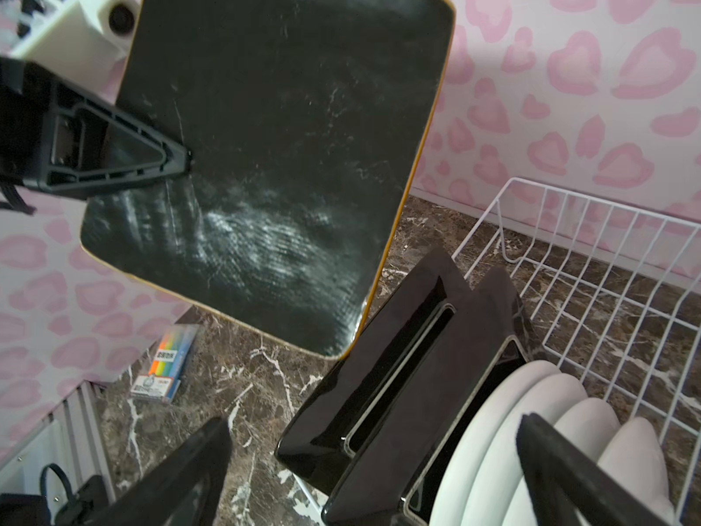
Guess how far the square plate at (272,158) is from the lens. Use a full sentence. In this image, the depth of the square plate at (272,158) is roughly 191mm.
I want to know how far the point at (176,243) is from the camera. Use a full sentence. In camera coordinates, the point at (176,243) has a depth of 205mm.
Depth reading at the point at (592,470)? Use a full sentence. In this image, the depth of the point at (592,470) is roughly 62mm.
